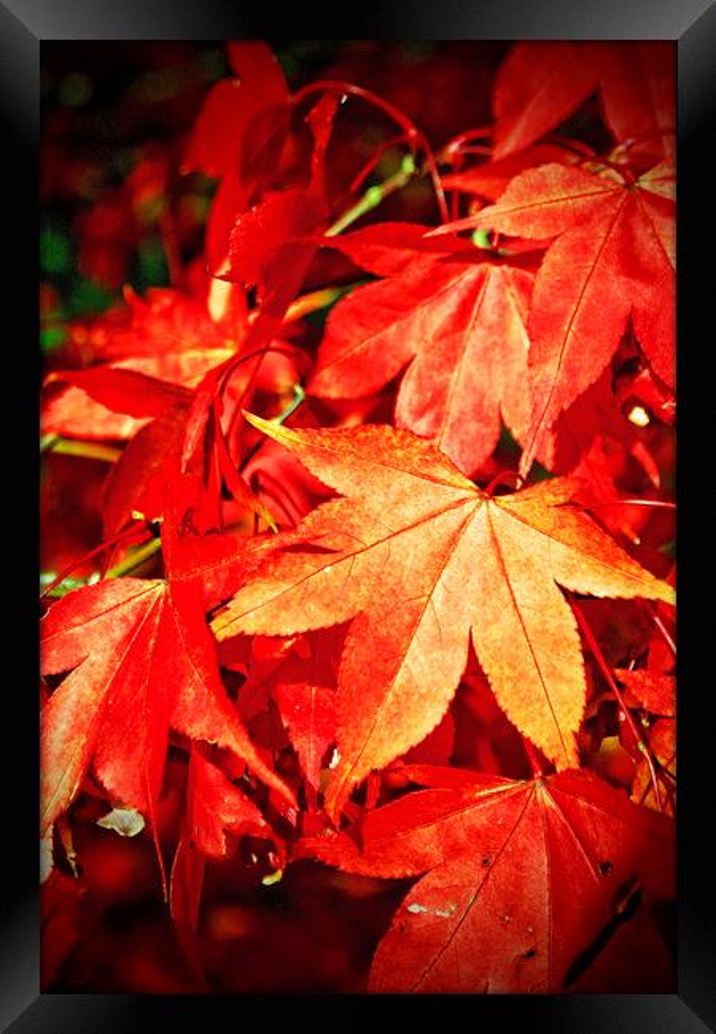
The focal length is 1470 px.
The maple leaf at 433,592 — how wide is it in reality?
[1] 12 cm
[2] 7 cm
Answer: [2] 7 cm
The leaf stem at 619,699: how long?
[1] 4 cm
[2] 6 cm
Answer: [1] 4 cm
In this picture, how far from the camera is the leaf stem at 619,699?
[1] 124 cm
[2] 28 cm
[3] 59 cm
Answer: [2] 28 cm
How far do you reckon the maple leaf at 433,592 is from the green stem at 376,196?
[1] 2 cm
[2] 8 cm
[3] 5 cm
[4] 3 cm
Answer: [2] 8 cm
